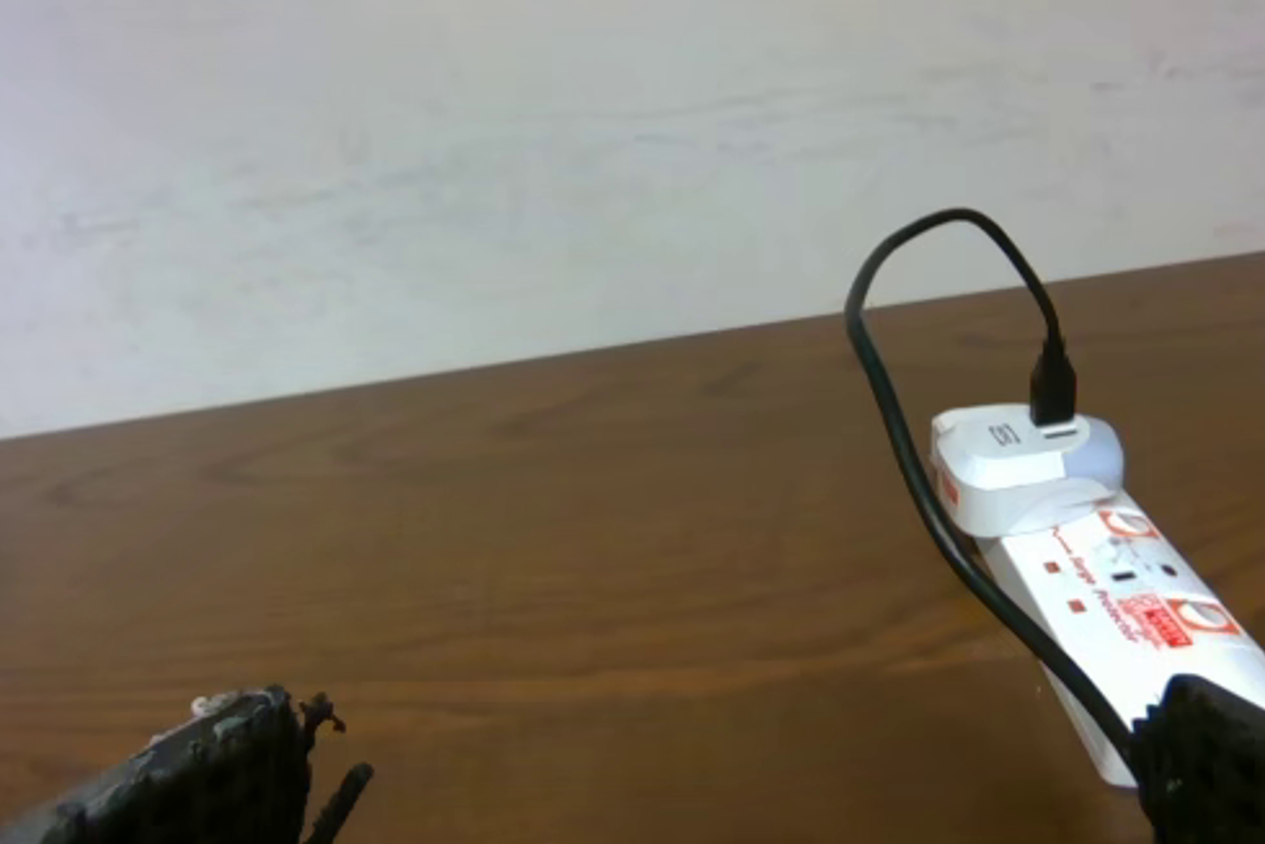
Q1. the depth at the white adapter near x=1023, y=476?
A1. About 325mm.

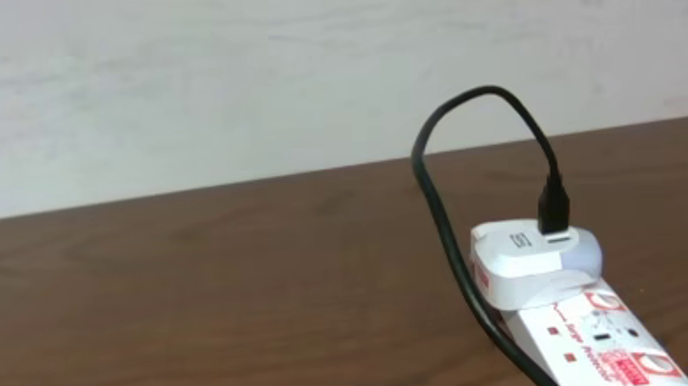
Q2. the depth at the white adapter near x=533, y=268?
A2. About 325mm.

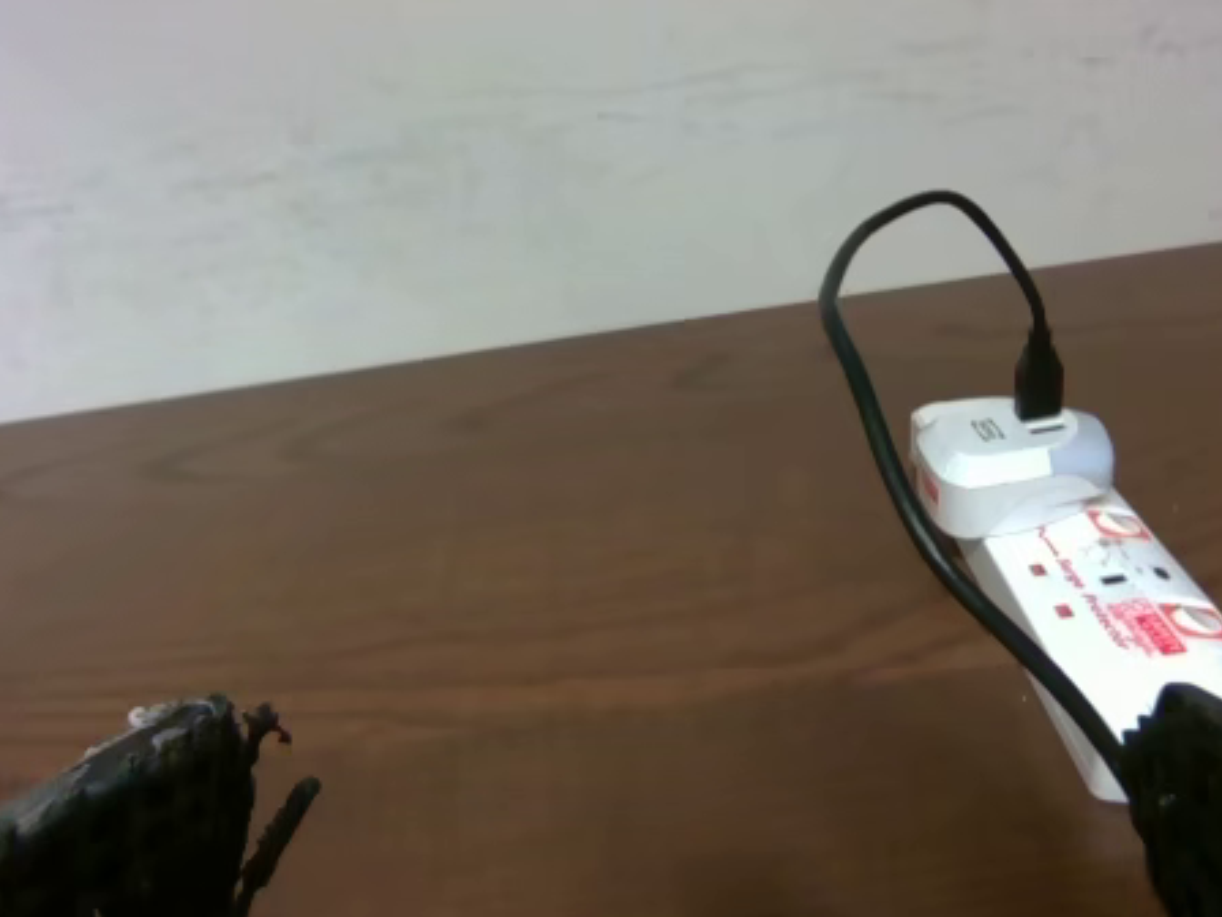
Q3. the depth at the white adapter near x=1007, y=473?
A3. About 325mm.

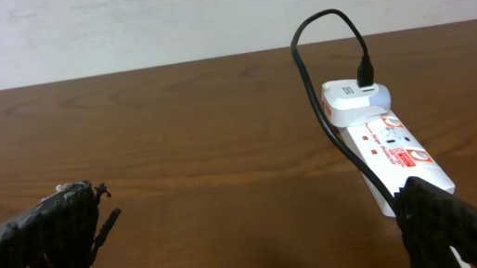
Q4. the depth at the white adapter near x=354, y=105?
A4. About 325mm.

